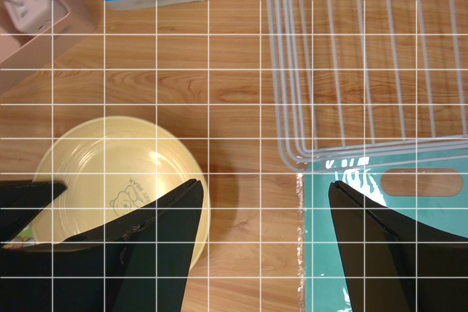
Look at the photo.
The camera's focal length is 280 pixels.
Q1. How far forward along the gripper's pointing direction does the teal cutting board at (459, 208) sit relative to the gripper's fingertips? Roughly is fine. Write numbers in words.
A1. Six centimetres.

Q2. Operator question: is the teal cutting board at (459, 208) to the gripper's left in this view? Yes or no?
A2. No.

